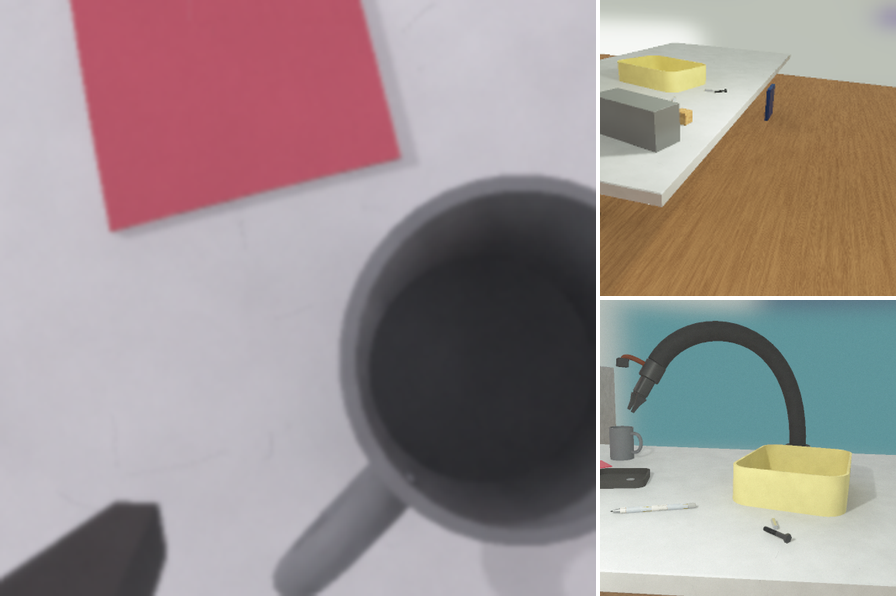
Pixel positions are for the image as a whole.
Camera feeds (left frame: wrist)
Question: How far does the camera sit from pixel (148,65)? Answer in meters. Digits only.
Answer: 0.271

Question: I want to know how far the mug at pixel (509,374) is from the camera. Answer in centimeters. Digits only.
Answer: 25.1

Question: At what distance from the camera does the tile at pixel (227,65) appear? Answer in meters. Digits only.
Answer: 0.268

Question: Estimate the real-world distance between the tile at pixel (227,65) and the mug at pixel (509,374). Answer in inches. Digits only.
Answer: 4.6

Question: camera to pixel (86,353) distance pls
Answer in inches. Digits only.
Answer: 10.5

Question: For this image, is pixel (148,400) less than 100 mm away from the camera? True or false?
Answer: False

